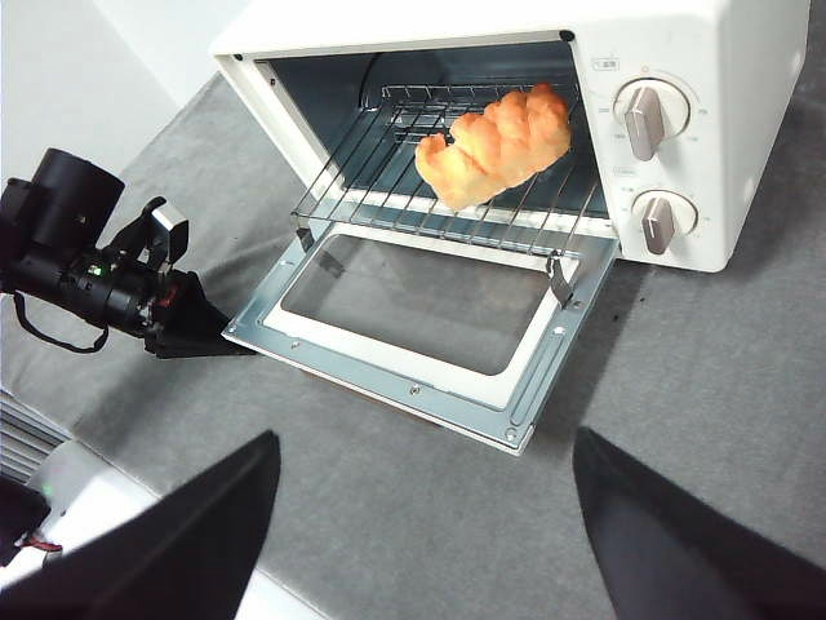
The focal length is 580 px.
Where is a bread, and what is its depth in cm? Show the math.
Position in the image: (503, 145)
Opposite edges: (427, 181), (567, 111)
Size in the image = sqrt((567 - 427)^2 + (181 - 111)^2) = 157 px
Physical size ≈ 10.2 cm
Distance from the camera = focal length * physical size / size in the image = 580 * 10.2 / 157 = 37.7 cm
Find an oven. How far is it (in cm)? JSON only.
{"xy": [445, 313], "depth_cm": 47.3}
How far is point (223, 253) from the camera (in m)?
0.646
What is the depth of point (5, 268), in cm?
42.3
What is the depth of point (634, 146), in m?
0.293
